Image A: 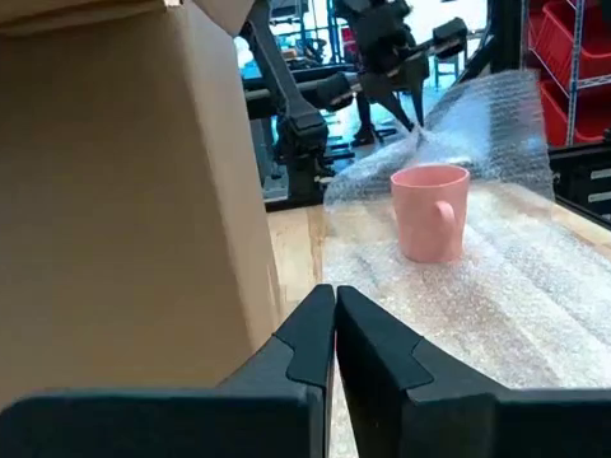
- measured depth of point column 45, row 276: 18 cm
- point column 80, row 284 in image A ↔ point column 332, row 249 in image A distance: 35 cm
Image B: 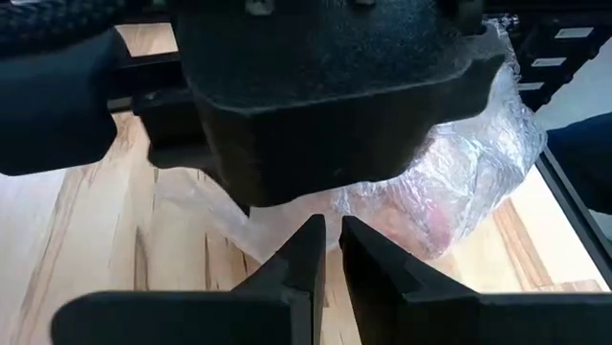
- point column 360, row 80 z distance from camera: 6 cm
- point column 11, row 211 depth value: 21 cm
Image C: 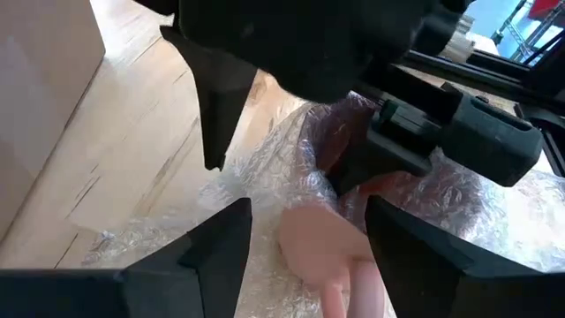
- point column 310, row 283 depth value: 16 cm
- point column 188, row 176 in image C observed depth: 20 cm
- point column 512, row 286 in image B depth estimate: 20 cm
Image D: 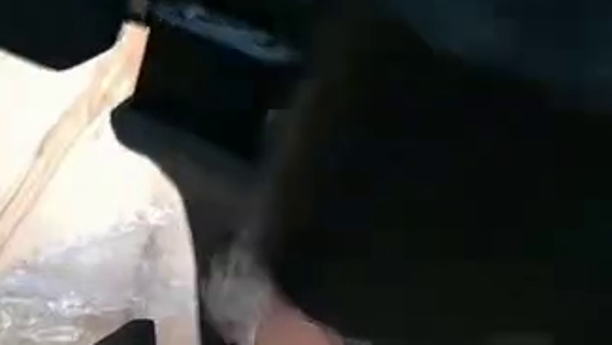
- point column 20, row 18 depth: 9 cm
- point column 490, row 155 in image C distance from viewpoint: 11 cm
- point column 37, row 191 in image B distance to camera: 21 cm
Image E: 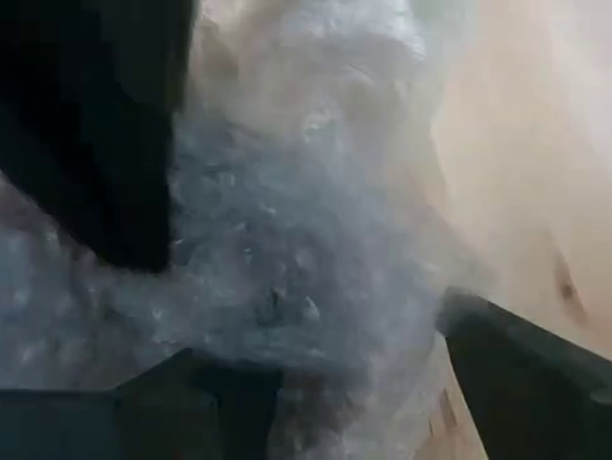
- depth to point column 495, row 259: 18 cm
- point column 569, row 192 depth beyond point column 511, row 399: 12 cm
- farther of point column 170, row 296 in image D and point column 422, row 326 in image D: point column 170, row 296 in image D
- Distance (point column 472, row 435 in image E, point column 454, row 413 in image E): 1 cm
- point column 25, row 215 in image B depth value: 21 cm
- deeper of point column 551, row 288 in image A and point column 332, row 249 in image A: point column 332, row 249 in image A
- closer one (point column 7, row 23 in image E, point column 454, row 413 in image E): point column 7, row 23 in image E
